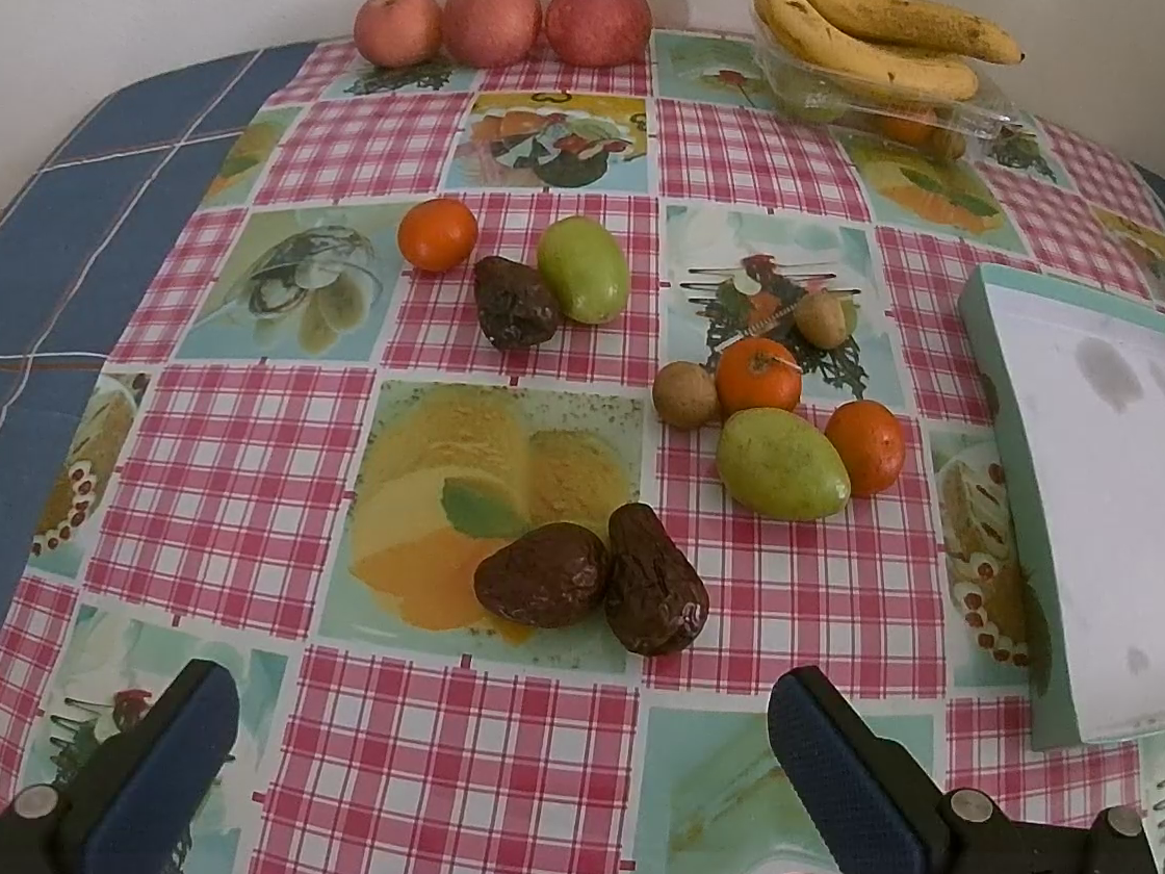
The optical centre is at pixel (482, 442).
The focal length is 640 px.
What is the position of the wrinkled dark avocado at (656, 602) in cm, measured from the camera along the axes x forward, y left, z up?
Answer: (19.2, -4.9, -3.9)
